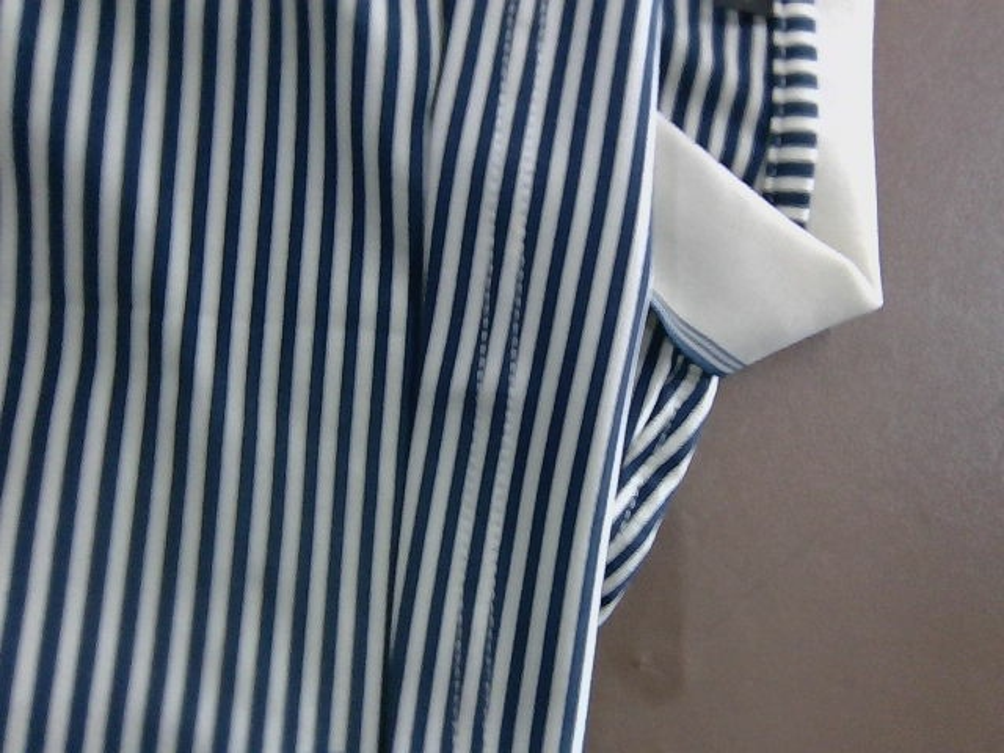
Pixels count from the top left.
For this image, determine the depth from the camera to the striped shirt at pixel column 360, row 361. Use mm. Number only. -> 150
